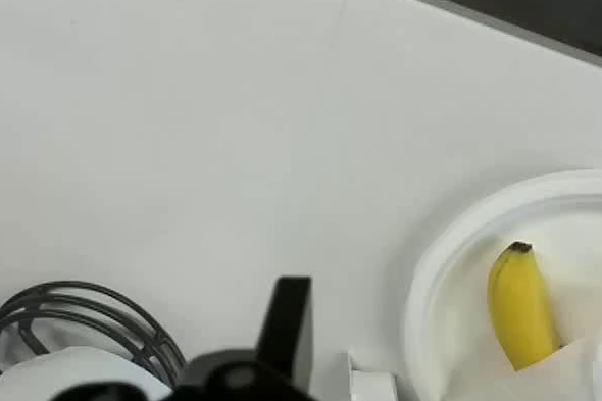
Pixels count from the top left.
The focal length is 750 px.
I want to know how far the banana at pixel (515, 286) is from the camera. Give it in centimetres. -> It's about 44.2 centimetres away.
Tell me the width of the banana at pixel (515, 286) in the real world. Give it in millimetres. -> I'd put it at 36 millimetres.
